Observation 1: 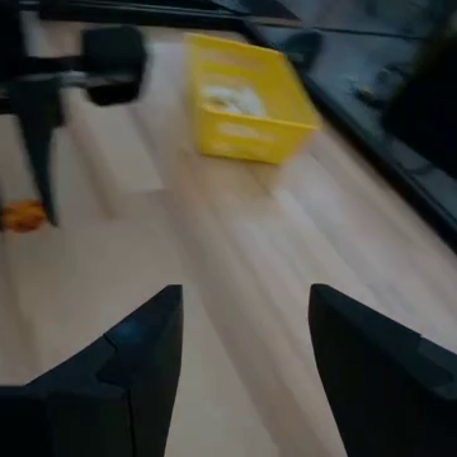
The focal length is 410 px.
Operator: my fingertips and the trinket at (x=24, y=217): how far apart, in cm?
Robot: 16.5
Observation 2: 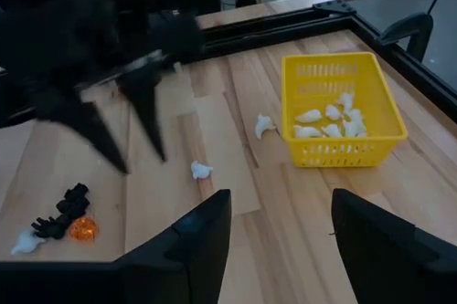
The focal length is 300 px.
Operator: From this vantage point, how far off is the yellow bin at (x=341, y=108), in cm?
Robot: 37.6
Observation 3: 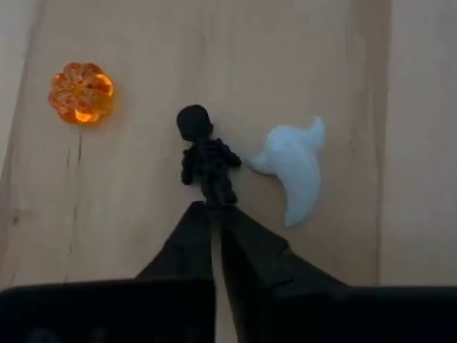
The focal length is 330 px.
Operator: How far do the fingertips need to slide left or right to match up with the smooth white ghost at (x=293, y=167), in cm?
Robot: right by 2.1
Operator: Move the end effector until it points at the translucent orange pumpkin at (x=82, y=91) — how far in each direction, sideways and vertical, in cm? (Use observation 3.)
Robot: left by 5.2 / up by 3.9
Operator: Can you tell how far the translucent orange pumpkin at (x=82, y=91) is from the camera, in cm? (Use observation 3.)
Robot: 11.8
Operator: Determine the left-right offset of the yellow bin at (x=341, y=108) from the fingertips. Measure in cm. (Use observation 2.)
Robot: right by 10.2
